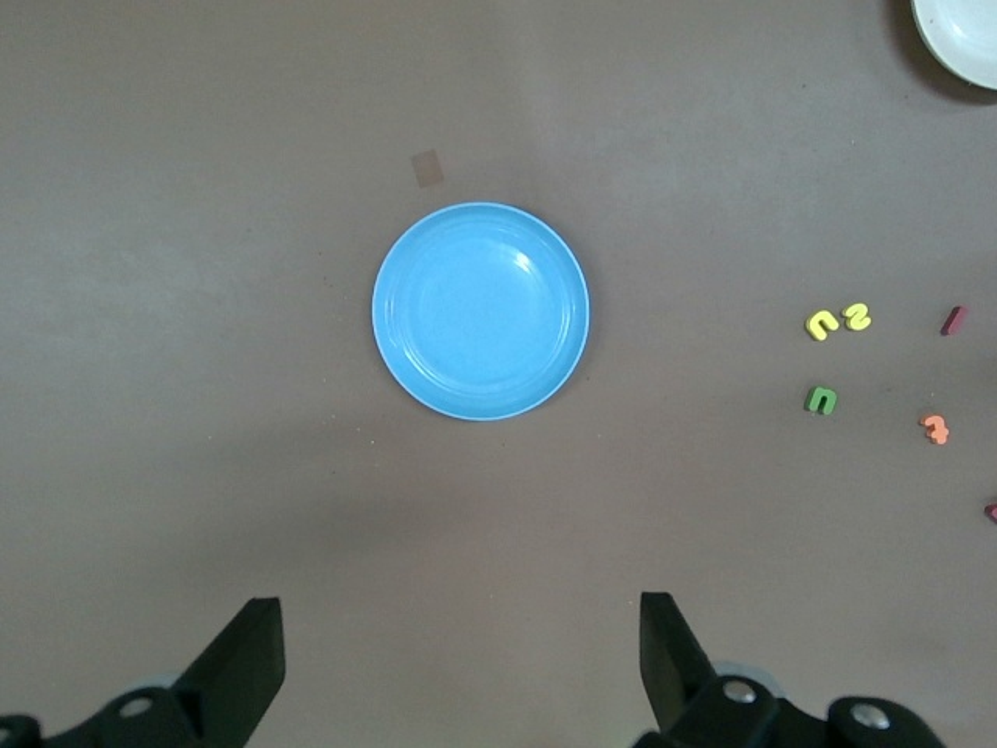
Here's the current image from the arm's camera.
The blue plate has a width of 20 centimetres.
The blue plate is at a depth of 56 centimetres.
